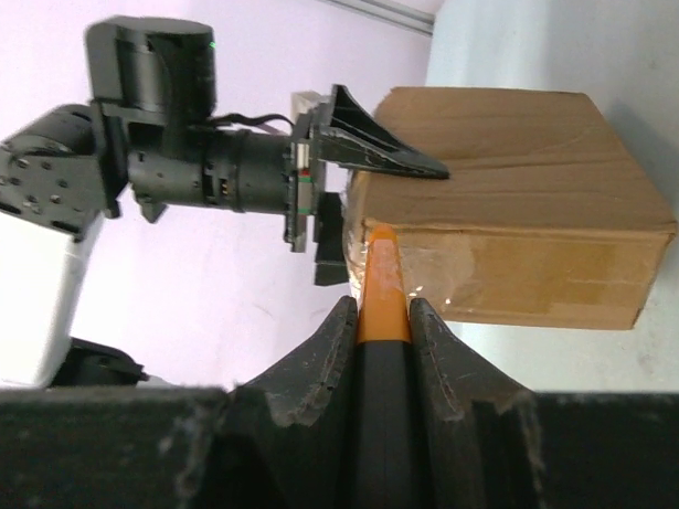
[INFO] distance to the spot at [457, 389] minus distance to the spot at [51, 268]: -11 in
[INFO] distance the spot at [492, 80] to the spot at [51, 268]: 20 in
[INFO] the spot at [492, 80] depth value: 23 in
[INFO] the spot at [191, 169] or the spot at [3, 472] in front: the spot at [3, 472]
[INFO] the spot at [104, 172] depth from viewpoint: 13 in
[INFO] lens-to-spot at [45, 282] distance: 14 in
